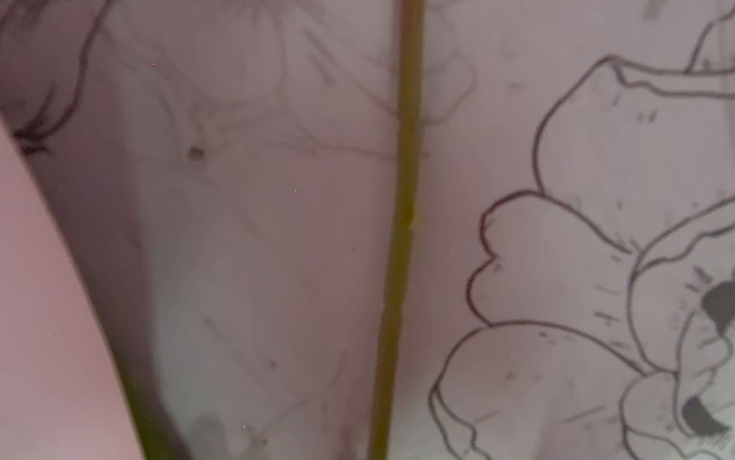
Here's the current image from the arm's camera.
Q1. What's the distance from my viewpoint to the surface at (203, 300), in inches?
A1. roughly 3.5 inches

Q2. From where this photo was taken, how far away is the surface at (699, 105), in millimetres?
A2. roughly 70 millimetres

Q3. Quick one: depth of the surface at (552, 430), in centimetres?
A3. roughly 8.8 centimetres

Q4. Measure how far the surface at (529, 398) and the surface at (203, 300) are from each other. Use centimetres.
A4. roughly 5.3 centimetres

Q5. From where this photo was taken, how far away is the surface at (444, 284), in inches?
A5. roughly 3.3 inches

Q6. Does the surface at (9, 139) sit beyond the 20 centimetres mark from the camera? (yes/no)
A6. no

